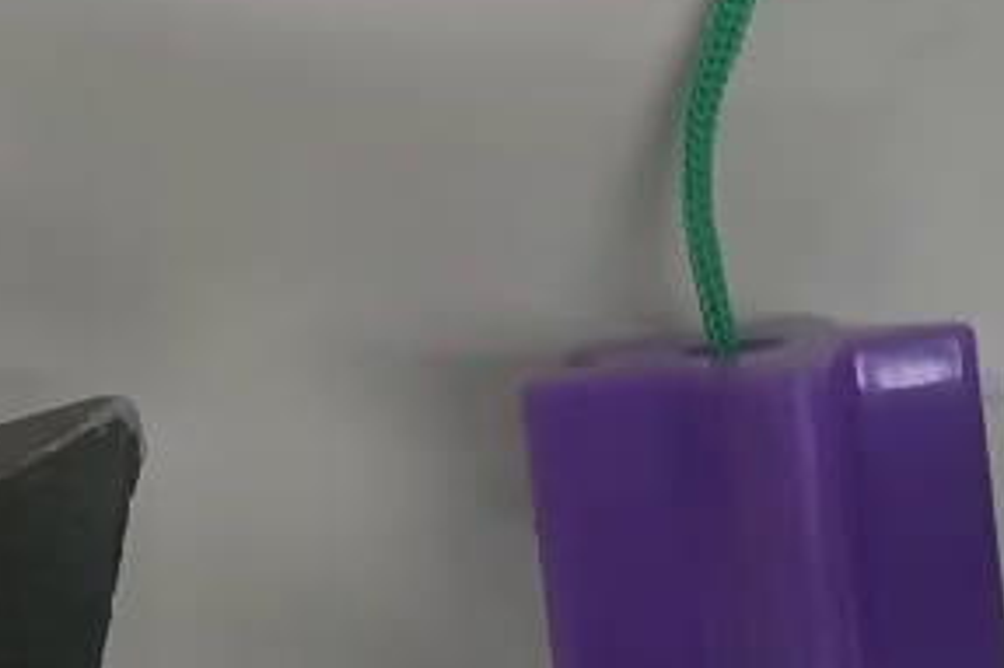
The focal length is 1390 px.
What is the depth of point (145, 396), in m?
0.112
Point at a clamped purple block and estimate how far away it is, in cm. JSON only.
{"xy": [767, 529], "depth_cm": 9.2}
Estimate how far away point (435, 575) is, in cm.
11.5
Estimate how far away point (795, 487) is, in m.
0.091
